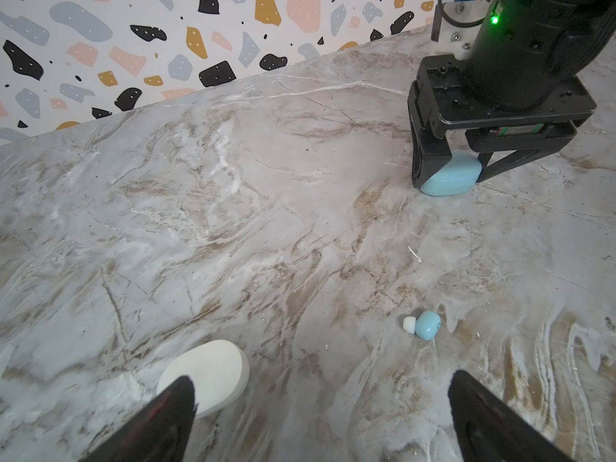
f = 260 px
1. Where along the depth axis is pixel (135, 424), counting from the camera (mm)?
71 mm.
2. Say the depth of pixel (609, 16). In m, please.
0.115 m.
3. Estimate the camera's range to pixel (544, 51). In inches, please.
5.1 in.
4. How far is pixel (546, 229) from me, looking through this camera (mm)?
227 mm.
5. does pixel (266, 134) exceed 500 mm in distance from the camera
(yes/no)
No.
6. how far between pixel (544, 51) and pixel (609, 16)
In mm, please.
23 mm.
